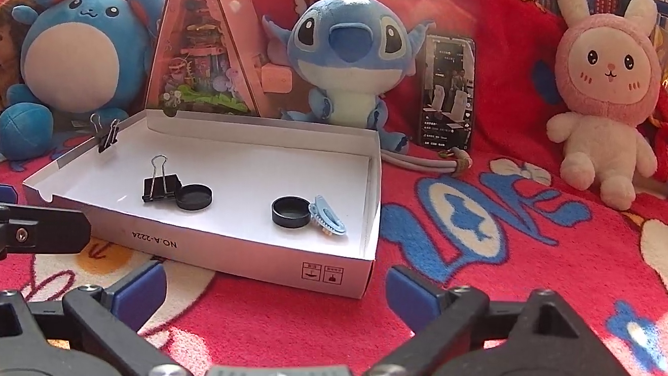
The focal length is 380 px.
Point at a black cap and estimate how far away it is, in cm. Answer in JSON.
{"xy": [290, 212], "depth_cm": 32.1}
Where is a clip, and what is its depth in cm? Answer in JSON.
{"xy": [322, 214], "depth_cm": 30.4}
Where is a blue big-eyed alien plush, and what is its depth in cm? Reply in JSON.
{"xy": [349, 47], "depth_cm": 39.3}
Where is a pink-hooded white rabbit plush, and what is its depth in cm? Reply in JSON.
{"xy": [603, 146], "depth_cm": 35.0}
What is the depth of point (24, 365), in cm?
4.9
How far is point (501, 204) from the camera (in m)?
0.34
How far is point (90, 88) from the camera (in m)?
0.45
